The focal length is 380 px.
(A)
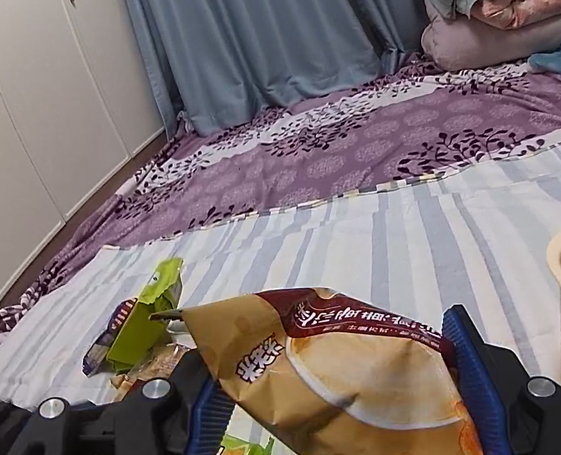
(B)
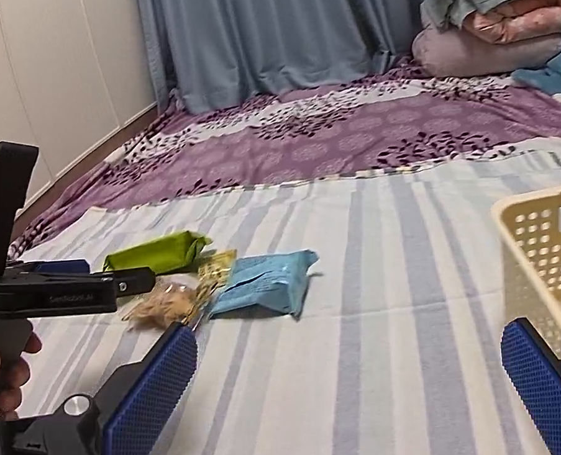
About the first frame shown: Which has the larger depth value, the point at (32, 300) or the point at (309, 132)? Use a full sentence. Of the point at (32, 300) and the point at (309, 132), the more distant from the viewpoint is the point at (309, 132).
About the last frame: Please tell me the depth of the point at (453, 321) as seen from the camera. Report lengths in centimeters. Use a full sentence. Measured from the camera, the point at (453, 321) is 28.2 cm away.
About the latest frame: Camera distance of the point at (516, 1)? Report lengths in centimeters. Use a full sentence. Seen from the camera, the point at (516, 1) lies at a depth of 92.7 cm.
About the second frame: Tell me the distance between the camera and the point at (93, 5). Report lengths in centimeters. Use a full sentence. From the lens, the point at (93, 5) is about 117.0 cm away.
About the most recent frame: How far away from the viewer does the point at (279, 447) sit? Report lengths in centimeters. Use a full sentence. The z-distance from the camera to the point at (279, 447) is 23.5 cm.
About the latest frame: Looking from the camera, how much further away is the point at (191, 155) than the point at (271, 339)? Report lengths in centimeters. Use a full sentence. The range offset of the point at (191, 155) beyond the point at (271, 339) is 81.9 cm.
